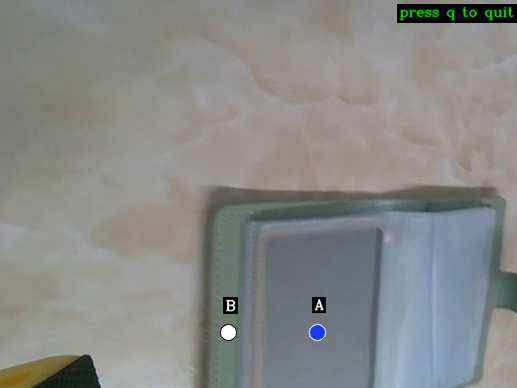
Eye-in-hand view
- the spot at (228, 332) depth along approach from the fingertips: 2.7 inches
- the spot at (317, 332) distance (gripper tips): 4.0 inches
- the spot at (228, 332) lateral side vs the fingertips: left
